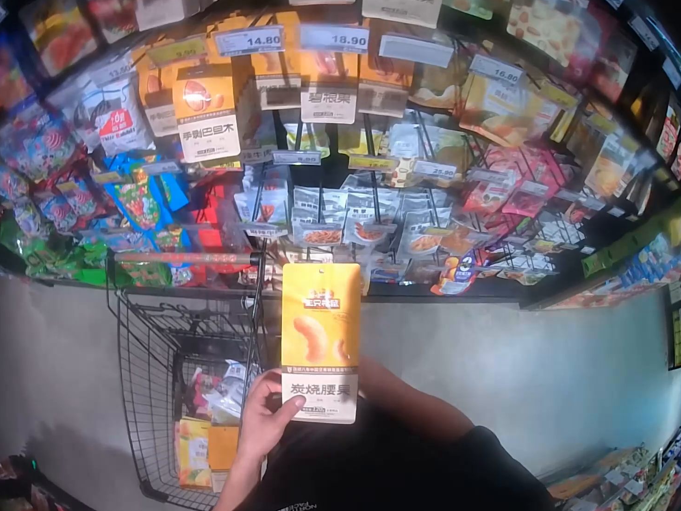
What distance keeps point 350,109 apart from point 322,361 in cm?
47.4

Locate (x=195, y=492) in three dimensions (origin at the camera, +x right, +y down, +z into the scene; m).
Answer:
(-0.421, 0.730, 0.564)

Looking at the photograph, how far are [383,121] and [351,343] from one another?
1.952ft

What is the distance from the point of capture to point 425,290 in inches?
54.92

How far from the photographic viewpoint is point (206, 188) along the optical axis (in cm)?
88.8

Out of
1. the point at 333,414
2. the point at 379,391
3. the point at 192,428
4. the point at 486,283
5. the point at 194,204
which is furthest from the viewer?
the point at 486,283

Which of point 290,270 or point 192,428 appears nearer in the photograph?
point 290,270

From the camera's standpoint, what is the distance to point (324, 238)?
1010mm

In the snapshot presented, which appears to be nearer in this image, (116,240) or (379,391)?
(379,391)

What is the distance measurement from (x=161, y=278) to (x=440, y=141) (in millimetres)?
1310

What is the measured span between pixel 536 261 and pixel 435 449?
1207mm

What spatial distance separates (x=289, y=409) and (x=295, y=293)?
17.0 cm

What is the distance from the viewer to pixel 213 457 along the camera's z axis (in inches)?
24.69

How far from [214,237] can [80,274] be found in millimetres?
899

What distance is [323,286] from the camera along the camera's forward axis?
39.9 cm

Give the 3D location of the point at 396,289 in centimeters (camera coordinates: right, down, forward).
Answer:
(27.4, 16.0, 137.3)

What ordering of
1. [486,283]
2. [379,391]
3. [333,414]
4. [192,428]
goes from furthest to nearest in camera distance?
[486,283]
[192,428]
[379,391]
[333,414]

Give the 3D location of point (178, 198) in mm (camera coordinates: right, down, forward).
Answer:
(-454, -173, 711)

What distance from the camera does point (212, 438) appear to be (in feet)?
2.169

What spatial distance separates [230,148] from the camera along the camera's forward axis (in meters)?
0.474

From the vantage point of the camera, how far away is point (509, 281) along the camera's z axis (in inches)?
55.94

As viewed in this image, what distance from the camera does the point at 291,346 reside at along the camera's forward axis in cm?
38.4
